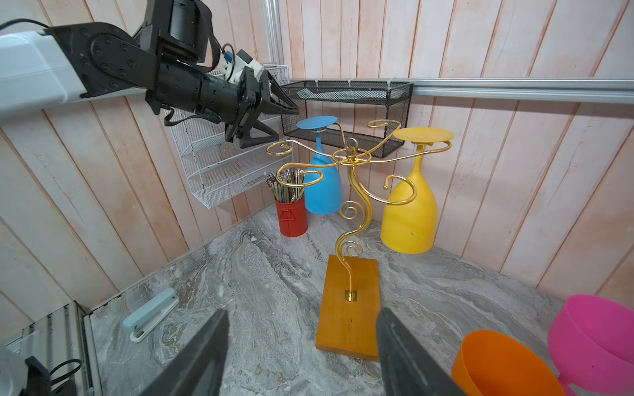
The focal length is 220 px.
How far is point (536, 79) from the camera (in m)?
0.363
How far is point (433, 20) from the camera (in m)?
0.458
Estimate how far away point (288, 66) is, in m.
0.749
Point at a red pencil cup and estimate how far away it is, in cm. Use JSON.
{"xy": [291, 212], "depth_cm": 63.5}
